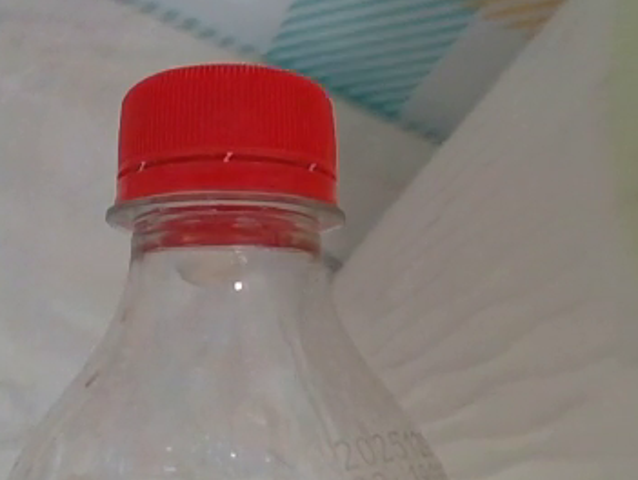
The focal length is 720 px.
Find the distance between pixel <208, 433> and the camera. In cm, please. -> 7.0 centimeters, roughly.
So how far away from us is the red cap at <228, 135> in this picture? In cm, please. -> About 8.3 centimeters from the camera.
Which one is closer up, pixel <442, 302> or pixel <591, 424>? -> Pixel <591, 424> is closest.
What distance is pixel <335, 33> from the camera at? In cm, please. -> The camera is 41.0 centimeters from pixel <335, 33>.
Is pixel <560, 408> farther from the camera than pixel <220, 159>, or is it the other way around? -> Pixel <560, 408> is the more distant one.
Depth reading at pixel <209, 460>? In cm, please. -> 6.8 centimeters from the camera.
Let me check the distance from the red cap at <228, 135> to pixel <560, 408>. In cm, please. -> approx 13.0 centimeters
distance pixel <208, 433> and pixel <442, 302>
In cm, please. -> About 16.5 centimeters.
